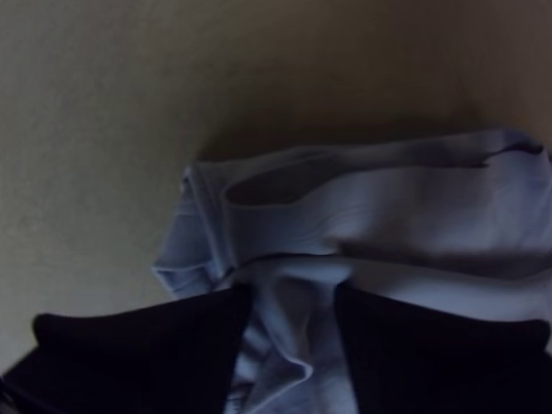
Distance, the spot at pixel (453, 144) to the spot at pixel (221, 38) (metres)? Close to 0.121 metres.
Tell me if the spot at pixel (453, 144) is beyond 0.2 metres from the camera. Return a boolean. false
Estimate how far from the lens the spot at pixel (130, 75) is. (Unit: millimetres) Somewhere near 109 millimetres.
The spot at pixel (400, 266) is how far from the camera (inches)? Roughly 4.4 inches.
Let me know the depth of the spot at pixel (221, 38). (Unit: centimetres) Somewhere near 11.3 centimetres.
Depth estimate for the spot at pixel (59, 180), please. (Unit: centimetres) I'd say 10.9 centimetres.
